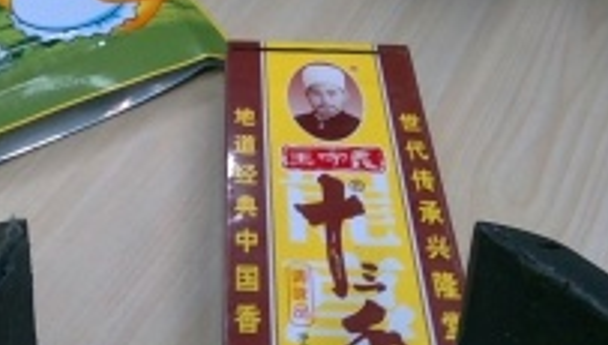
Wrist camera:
What's the z-distance of the box seen at (x=333, y=235) from the camera?
About 16 centimeters.
I want to know how far point (x=295, y=106) is from the camera.
About 19 centimeters.
What's the camera's distance to point (x=82, y=184)?
About 19 centimeters.
